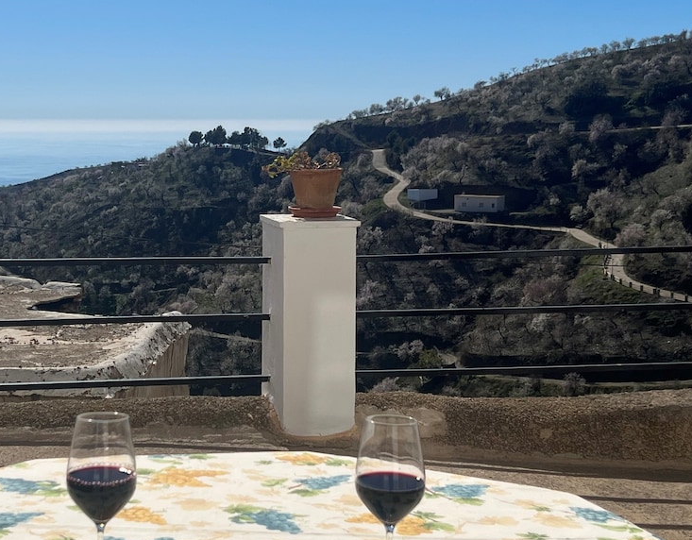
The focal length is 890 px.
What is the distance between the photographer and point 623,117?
30715mm

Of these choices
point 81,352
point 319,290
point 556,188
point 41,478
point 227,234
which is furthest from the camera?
point 556,188

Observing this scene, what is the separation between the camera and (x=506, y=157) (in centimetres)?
2934

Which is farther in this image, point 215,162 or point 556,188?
point 556,188

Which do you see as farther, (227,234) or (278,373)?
(227,234)

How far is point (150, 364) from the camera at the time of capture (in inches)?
233

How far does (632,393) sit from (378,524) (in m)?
3.40

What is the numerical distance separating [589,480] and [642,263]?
1881cm

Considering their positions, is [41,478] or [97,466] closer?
[97,466]

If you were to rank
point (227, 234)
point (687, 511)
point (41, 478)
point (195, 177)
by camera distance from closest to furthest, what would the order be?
point (41, 478)
point (687, 511)
point (227, 234)
point (195, 177)

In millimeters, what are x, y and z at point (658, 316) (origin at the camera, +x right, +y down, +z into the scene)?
(5940, 894, 17718)

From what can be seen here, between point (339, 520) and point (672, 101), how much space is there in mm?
32695

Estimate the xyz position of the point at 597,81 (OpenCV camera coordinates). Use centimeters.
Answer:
(897, -678, 3309)

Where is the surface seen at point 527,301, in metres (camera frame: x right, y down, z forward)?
(3.24, 0.57, 16.48)

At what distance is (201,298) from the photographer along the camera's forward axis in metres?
14.6

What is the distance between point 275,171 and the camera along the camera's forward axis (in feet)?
13.7

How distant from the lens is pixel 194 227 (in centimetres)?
2039

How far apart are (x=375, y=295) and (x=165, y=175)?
276 inches

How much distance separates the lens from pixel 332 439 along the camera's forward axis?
398cm

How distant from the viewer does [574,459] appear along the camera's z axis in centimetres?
395

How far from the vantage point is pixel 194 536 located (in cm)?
115

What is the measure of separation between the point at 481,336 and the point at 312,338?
15.2 meters

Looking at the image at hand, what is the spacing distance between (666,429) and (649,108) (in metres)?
29.5
